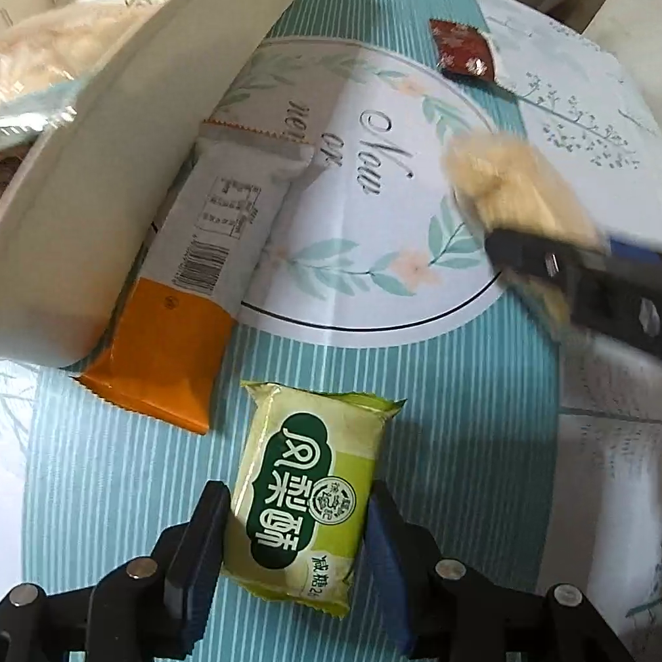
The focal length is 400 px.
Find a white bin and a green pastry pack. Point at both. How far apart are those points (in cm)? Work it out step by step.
White bin: pixel (75, 208), depth ≈ 8.4 cm
Green pastry pack: pixel (306, 502), depth ≈ 10.0 cm
Offset across the image ≈ 9.4 cm
Depth offset = 10.0 - 8.4 = 1.6 cm
Straight-line distance = sqrt(offset across the image^2 + depth offset^2) = sqrt(9.4^2 + 1.6^2) = 9.5 cm
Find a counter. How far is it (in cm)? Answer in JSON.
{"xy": [135, 471], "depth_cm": 13.7}
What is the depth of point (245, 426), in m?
0.141
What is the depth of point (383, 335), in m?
0.148
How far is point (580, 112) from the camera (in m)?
0.182
